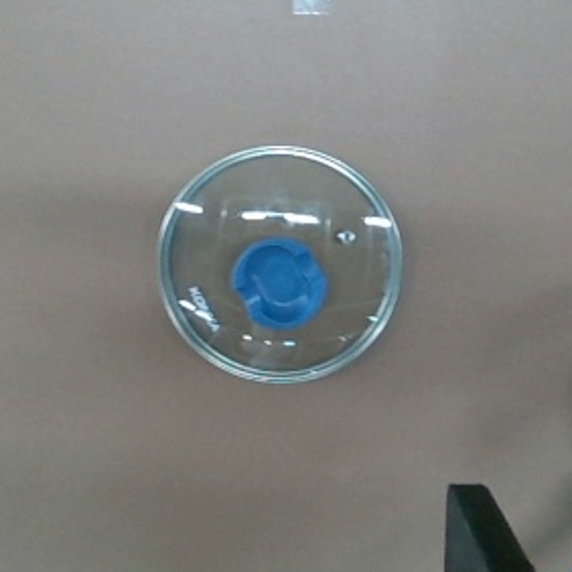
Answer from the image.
Would you mind estimating how wide the blue knob at x=282, y=284 is? Tell me briefly.
=> I'd put it at 54 millimeters.
Give your best guess for how wide the lid at x=282, y=244 is. Tell me briefly.
=> 169 millimeters, roughly.
Estimate how far from the lens the lid at x=282, y=244 is. Tell me briefly.
=> That's 502 millimeters.
